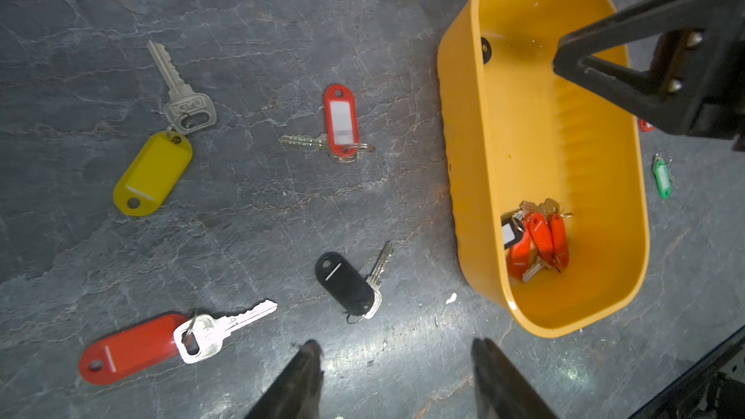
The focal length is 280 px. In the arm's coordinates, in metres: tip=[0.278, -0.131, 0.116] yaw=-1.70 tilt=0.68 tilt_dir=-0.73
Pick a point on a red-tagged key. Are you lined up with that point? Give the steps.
Red-tagged key: at (134, 349)
Going straight down, the gripper lands at: (333, 282)
Offset right in the image: about -0.106 m
Offset up in the image: about -0.023 m
Image right, in the arm's axes = (cos(yaw), sin(yaw)) = (cos(-1.70), sin(-1.70)) = (-0.129, -0.992)
Image up, in the arm's axes = (-sin(yaw), cos(yaw)) = (0.992, -0.129)
Move = offset right * image right + offset up * image up = -0.106 * (-0.129, -0.992) + (-0.023) * (0.992, -0.129) = (-0.009, 0.108) m
Target = tip + move = (0.278, -0.131) + (-0.009, 0.108) = (0.269, -0.023) m
Length of the move = sqrt((-0.009)^2 + 0.108^2) = 0.108 m
Lined up (within 0.02 m)? 0.108 >= 0.02, so no
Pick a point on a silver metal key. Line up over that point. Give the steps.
Silver metal key: at (212, 330)
Going straight down, the gripper lands at: (333, 282)
Offset right in the image: about -0.070 m
Offset up in the image: about -0.019 m
Image right, in the arm's axes = (cos(yaw), sin(yaw)) = (cos(-1.70), sin(-1.70)) = (-0.129, -0.992)
Image up, in the arm's axes = (-sin(yaw), cos(yaw)) = (0.992, -0.129)
Move = offset right * image right + offset up * image up = -0.070 * (-0.129, -0.992) + (-0.019) * (0.992, -0.129) = (-0.010, 0.072) m
Target = tip + move = (0.278, -0.131) + (-0.010, 0.072) = (0.268, -0.059) m
Length of the move = sqrt((-0.010)^2 + 0.072^2) = 0.073 m
Lined up before moving (within 0.02 m)? 0.073 >= 0.02, so no
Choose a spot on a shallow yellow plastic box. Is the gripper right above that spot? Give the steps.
Shallow yellow plastic box: at (539, 140)
Going straight down, the gripper lands at: (333, 282)
Offset right in the image: about 0.202 m
Offset up in the image: about 0.111 m
Image right, in the arm's axes = (cos(yaw), sin(yaw)) = (cos(-1.70), sin(-1.70)) = (-0.129, -0.992)
Image up, in the arm's axes = (-sin(yaw), cos(yaw)) = (0.992, -0.129)
Move = offset right * image right + offset up * image up = 0.202 * (-0.129, -0.992) + 0.111 * (0.992, -0.129) = (0.084, -0.215) m
Target = tip + move = (0.278, -0.131) + (0.084, -0.215) = (0.362, -0.346) m
Length of the move = sqrt(0.084^2 + (-0.215)^2) = 0.231 m
Lined up (within 0.02 m)? 0.231 >= 0.02, so no
